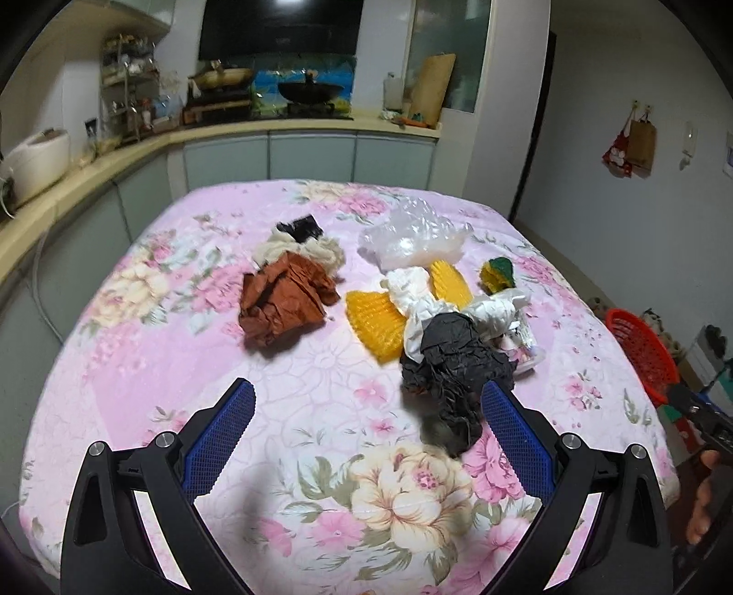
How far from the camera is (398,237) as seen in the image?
0.29 m

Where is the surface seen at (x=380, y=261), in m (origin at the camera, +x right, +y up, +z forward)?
(0.015, 0.047, 0.312)

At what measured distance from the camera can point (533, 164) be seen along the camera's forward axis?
1956 millimetres

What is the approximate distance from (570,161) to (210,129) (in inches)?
94.48

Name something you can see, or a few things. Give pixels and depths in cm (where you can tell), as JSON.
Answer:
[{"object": "pink floral table", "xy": [137, 348], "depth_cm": 18.9}, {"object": "kitchen counter", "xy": [226, 130], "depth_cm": 84.6}, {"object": "clear plastic bag", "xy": [417, 237]}, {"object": "green-yellow net", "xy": [497, 270]}]

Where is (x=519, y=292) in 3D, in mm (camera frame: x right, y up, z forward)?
(122, 9, 203)

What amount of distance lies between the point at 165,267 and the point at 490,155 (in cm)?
115.0

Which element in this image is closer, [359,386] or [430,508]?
[430,508]

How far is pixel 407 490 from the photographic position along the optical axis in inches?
5.54

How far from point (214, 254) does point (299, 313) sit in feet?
0.56

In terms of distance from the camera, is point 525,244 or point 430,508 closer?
point 430,508

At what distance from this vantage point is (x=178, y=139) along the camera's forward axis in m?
0.79

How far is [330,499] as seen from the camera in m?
0.13

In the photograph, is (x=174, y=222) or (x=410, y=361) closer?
(x=410, y=361)

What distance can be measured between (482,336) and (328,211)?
1.026 feet

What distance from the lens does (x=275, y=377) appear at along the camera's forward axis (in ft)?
0.64

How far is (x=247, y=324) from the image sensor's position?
186 millimetres

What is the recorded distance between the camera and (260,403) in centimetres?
17.5
